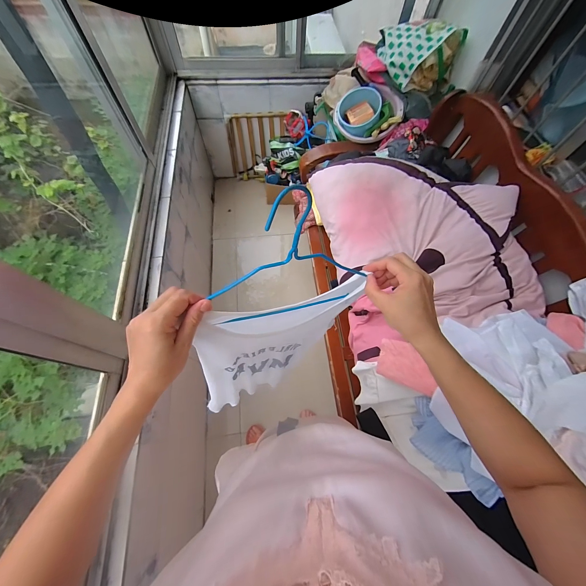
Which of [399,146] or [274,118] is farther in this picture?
[274,118]

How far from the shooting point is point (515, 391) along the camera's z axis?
0.641 meters

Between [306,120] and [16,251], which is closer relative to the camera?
[306,120]

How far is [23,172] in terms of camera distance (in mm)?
1425

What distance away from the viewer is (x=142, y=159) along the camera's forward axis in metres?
0.991

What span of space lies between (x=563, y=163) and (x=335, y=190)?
2.593 ft

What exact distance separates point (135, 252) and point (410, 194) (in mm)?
973

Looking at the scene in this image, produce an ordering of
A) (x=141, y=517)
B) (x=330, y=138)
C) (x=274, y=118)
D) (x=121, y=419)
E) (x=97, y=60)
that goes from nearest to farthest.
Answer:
(x=121, y=419), (x=141, y=517), (x=97, y=60), (x=330, y=138), (x=274, y=118)

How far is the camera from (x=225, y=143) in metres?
1.701

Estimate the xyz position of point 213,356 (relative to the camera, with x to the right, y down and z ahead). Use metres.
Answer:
(-0.135, 0.107, 0.425)

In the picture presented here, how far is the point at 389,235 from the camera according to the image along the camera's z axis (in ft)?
2.983

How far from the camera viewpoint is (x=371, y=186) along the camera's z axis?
927mm

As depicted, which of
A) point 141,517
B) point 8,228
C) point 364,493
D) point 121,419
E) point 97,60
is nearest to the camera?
point 364,493

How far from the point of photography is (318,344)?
1372 mm

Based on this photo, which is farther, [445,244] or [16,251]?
[16,251]

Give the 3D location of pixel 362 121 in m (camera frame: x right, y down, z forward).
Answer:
(0.358, -0.885, 1.296)

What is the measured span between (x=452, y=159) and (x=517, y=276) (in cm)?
60.6

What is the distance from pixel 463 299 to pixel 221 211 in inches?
64.19

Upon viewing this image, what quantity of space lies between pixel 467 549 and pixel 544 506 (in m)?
0.173

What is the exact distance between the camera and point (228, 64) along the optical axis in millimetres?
1417

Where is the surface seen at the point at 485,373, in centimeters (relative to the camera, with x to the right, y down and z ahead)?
(50.9, 21.3, 66.5)

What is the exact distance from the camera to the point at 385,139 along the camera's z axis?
1.307m

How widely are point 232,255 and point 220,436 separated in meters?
1.116
